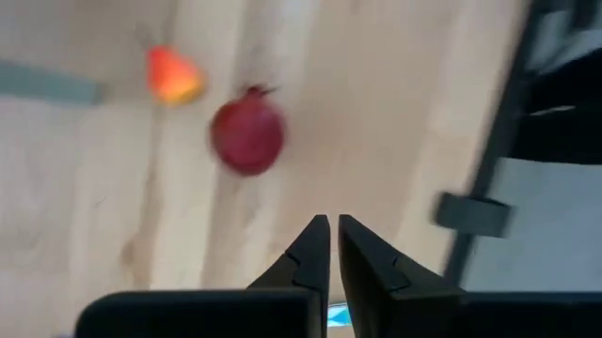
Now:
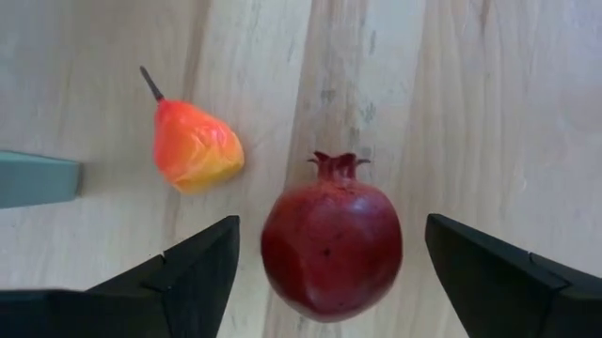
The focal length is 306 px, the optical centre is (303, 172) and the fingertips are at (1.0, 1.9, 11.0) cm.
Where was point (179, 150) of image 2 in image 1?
[163, 77]
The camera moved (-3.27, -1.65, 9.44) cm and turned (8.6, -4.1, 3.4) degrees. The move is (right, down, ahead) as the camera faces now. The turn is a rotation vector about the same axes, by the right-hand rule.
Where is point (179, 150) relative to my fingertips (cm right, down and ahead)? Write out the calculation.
In image 1: (163, 77)
Lens distortion: small, but the parallax is too slight for a reliable depth
Estimated depth ≈ 10.1 cm
Right of the camera = (x - centre x) · depth / focal length = (179 - 303) · 10.1 / 306 = -4.1 cm
Down from the camera = (y - centre y) · depth / focal length = (150 - 172) · 10.1 / 306 = -0.7 cm
Offset = (right, down, depth) - fingertips = (-4.1, -0.7, 10.1) - (1.0, 1.9, 11.0) = (-5.1, -2.6, -0.9) cm
Would closing now pinch that exact spot? no
